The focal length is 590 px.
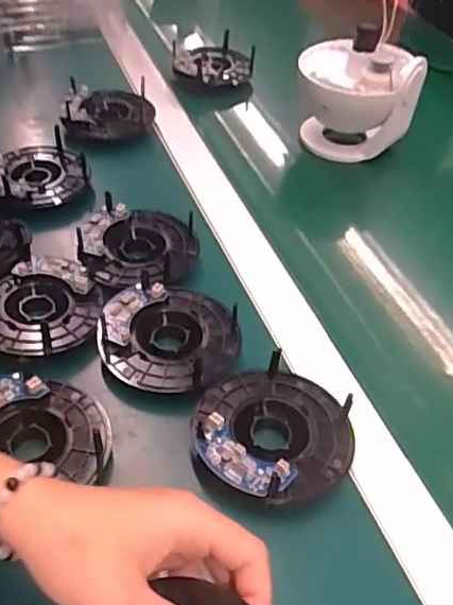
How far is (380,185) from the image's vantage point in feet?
2.25

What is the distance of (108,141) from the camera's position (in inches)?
25.46

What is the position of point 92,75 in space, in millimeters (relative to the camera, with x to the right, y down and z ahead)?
(-168, -272, 757)

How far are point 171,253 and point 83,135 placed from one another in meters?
0.23

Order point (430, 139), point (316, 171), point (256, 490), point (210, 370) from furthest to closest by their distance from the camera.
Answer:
point (430, 139) → point (316, 171) → point (210, 370) → point (256, 490)

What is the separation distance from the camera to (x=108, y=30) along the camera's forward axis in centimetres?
83.8

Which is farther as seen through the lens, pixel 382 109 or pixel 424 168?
pixel 424 168

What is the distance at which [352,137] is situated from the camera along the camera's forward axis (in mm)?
675

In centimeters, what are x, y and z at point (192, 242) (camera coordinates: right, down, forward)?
(-3.1, -4.8, 51.3)

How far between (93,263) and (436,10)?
683 mm

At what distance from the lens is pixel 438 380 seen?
18.55 inches

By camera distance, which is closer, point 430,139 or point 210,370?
point 210,370

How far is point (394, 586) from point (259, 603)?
0.14 metres

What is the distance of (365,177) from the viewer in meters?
0.68

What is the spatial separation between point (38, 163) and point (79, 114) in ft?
0.32

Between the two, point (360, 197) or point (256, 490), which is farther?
point (360, 197)

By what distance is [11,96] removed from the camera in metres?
0.75

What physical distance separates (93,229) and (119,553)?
0.34m

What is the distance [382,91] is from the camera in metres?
0.61

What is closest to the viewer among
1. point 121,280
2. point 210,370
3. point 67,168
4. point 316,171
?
point 210,370

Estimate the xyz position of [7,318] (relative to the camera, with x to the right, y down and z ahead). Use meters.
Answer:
(-0.164, 0.013, 0.428)

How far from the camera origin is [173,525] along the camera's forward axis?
223 millimetres

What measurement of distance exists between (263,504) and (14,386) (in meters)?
0.18
